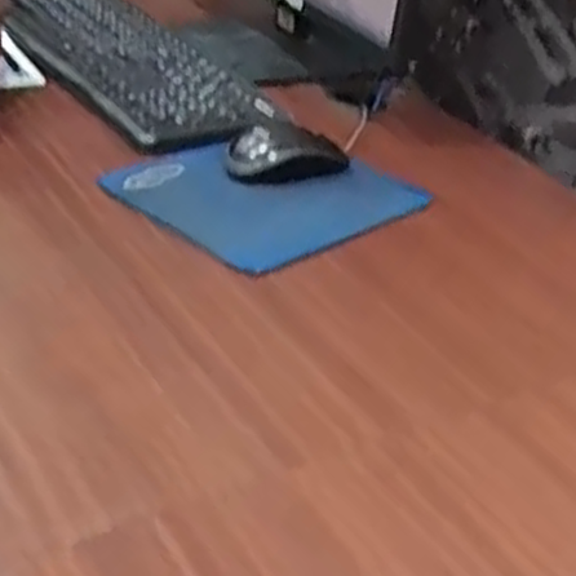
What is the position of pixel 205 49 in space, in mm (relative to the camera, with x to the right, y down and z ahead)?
(-79, -235, 967)

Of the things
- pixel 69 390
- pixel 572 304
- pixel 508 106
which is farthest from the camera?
pixel 508 106

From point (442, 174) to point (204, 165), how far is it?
211 millimetres

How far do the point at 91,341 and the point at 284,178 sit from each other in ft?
0.818

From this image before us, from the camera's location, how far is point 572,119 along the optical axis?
34.30 inches

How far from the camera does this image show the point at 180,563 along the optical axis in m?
0.443

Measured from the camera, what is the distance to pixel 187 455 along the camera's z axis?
1.766ft

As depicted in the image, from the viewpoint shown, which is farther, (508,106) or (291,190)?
(508,106)

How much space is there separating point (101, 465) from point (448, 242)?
349mm

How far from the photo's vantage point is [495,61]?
94.6 cm

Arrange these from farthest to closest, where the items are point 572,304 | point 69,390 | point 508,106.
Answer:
point 508,106 > point 572,304 > point 69,390

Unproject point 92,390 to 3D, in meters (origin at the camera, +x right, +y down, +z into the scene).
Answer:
(-0.111, 0.059, 0.545)

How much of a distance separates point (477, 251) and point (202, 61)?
1.179ft

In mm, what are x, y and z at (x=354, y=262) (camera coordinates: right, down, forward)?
(49, -18, 690)

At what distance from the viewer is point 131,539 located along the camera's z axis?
43.4 centimetres

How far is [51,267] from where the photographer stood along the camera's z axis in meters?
0.625

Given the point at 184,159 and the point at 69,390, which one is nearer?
the point at 69,390

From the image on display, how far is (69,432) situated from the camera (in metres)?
0.524

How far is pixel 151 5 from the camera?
153.6cm

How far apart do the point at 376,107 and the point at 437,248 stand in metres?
0.275

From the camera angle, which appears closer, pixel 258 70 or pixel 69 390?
pixel 69 390

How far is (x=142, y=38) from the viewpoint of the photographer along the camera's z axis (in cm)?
98.7

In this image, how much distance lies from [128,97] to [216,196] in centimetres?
16.0
